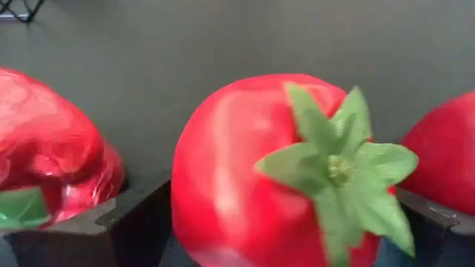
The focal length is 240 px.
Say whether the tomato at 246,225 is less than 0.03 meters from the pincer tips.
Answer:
No
